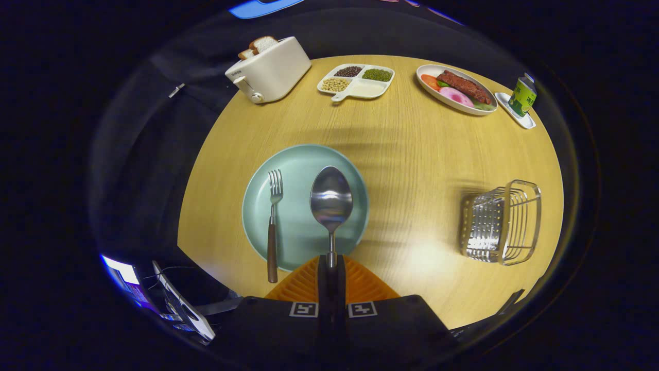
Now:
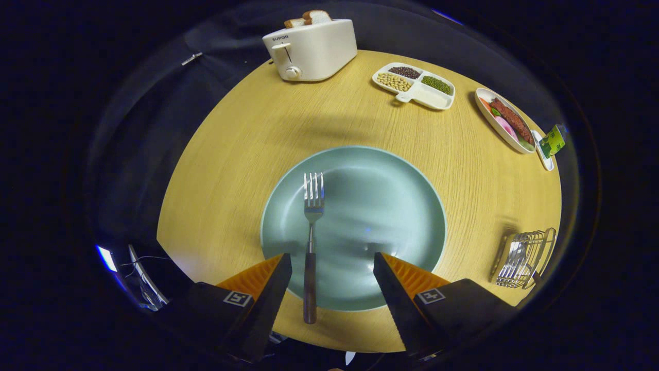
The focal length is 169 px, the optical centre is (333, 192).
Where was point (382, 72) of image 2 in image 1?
[327, 78]
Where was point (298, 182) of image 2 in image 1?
[263, 179]
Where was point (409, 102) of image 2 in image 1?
[346, 99]
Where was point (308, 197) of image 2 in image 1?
[272, 187]
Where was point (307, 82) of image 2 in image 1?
[271, 102]
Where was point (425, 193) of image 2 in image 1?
[351, 170]
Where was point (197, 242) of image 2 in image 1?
[208, 235]
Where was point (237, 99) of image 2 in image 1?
[223, 124]
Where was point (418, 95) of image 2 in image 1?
[355, 90]
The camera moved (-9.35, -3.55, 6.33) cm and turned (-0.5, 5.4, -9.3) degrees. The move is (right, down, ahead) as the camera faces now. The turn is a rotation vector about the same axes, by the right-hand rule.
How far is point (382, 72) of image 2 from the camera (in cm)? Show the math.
Same point in image 1: (327, 78)
Lens distortion: too large to triangulate
Depth ≈ 24.9 cm
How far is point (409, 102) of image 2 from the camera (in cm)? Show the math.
Same point in image 1: (346, 99)
Lens distortion: too large to triangulate
Depth ≈ 23.5 cm
